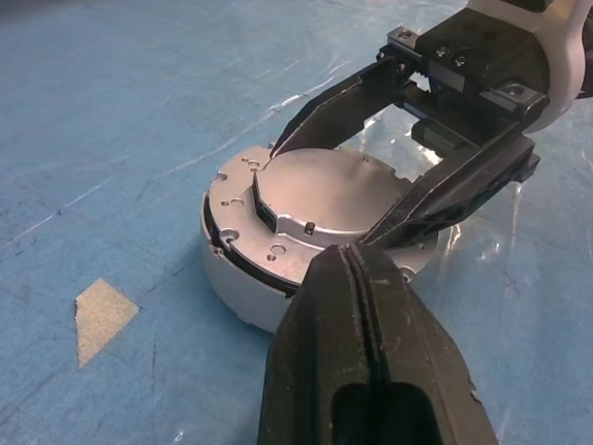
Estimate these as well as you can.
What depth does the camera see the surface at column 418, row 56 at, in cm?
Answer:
16.9
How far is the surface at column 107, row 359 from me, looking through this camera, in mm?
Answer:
147
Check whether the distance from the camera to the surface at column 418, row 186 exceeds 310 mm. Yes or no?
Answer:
no
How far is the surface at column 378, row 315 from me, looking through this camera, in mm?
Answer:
69
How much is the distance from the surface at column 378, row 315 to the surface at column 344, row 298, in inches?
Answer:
0.3
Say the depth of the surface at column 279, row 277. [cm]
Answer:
13.5
